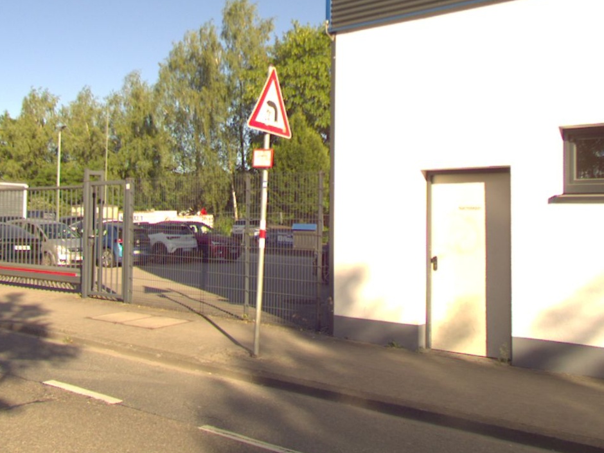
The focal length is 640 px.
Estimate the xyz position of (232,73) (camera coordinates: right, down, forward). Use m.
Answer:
(-5.63, -11.98, 50.84)

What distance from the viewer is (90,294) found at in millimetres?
10964

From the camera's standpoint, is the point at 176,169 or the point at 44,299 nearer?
the point at 44,299

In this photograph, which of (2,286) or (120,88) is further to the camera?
(120,88)

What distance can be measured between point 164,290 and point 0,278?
11.5 feet

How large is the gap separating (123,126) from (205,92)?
40.2ft

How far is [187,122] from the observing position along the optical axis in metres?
55.1

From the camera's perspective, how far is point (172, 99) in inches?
2239

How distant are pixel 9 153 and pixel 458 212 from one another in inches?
2558

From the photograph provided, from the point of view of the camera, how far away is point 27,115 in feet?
210

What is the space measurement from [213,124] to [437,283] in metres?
45.6

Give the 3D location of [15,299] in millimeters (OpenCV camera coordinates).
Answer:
(-5376, 1327, 11562)

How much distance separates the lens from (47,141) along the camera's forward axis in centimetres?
6299

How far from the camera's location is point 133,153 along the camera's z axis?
55.6 m

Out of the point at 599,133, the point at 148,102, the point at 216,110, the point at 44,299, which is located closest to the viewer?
the point at 599,133

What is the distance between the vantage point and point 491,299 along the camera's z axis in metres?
7.49

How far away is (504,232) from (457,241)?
536 millimetres

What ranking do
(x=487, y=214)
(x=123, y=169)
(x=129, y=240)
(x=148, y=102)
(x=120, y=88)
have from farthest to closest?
(x=120, y=88), (x=123, y=169), (x=148, y=102), (x=129, y=240), (x=487, y=214)

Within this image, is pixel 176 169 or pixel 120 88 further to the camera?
pixel 120 88

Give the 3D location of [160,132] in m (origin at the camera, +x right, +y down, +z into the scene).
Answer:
(-12.03, -7.73, 52.94)

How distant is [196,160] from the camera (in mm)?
56259

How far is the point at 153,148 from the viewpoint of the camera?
54326 millimetres

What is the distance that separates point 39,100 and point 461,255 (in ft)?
216
